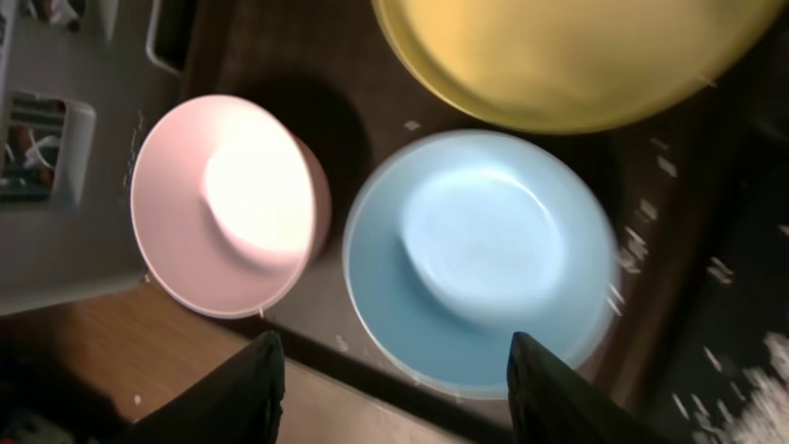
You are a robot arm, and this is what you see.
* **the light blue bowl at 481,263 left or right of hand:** right
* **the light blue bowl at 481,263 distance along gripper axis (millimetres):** 122
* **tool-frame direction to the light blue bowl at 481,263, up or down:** down
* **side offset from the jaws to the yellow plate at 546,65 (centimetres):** 8.0 to the right
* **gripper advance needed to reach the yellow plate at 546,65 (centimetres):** 15.1
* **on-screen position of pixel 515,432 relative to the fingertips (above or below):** below
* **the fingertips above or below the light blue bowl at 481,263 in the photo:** below
